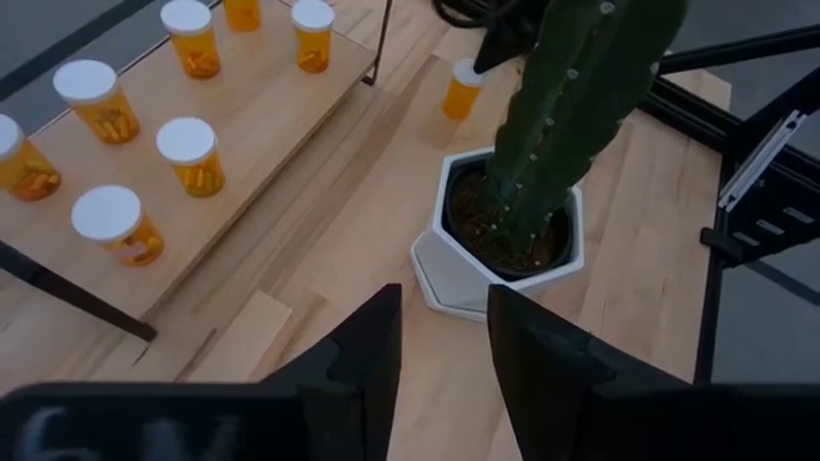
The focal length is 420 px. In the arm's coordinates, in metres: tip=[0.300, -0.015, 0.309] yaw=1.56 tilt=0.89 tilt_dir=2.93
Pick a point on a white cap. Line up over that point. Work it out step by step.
White cap: pixel (106, 213)
Where the gripper would land: (344, 421)
Error right in the picture ≈ -0.195 m
Error up in the picture ≈ 0.126 m
Picture right, in the arm's axes = (cos(yaw), sin(yaw)) = (cos(1.56), sin(1.56)) = (0.011, 1.000)
Picture up, in the arm's axes = (-sin(yaw), cos(yaw)) = (-1.000, 0.011)
Move = error right * picture right + error up * picture up = -0.195 * (0.011, 1.000) + 0.126 * (-1.000, 0.011) = (-0.128, -0.194) m
Target = tip + move = (0.300, -0.015) + (-0.128, -0.194) = (0.172, -0.209) m
Distance to move = sqrt((-0.128)^2 + (-0.194)^2) = 0.232 m
Lined up before the move (within 0.02 m)? 0.232 >= 0.02, so no
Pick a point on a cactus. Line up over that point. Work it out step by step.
Cactus: pixel (605, 39)
Where the gripper would land: (344, 421)
Error right in the picture ≈ 0.081 m
Error up in the picture ≈ 0.135 m
Picture right, in the arm's axes = (cos(yaw), sin(yaw)) = (cos(1.56), sin(1.56)) = (0.011, 1.000)
Picture up, in the arm's axes = (-sin(yaw), cos(yaw)) = (-1.000, 0.011)
Move = error right * picture right + error up * picture up = 0.081 * (0.011, 1.000) + 0.135 * (-1.000, 0.011) = (-0.134, 0.082) m
Target = tip + move = (0.300, -0.015) + (-0.134, 0.082) = (0.166, 0.067) m
Distance to move = sqrt((-0.134)^2 + 0.082^2) = 0.157 m
Lined up before the move (within 0.02 m)? 0.157 >= 0.02, so no
